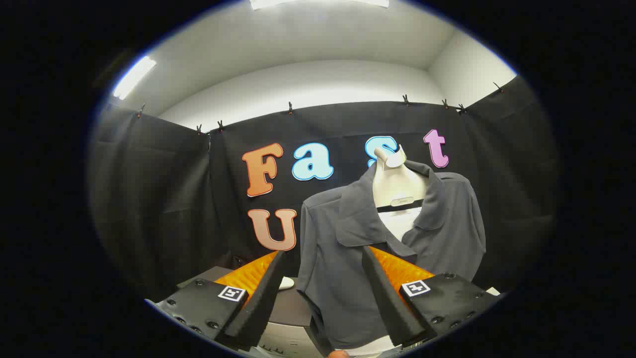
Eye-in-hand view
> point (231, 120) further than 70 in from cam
No.
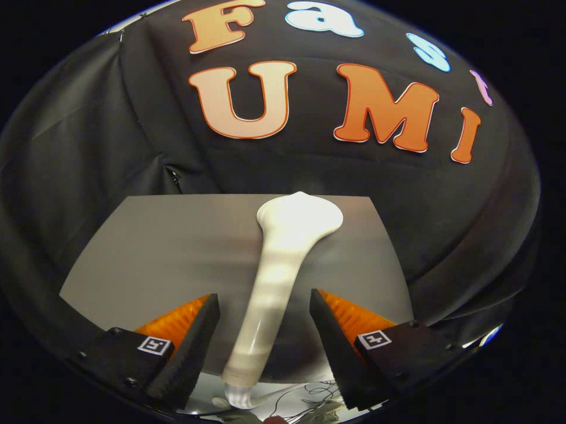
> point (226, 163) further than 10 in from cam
Yes.
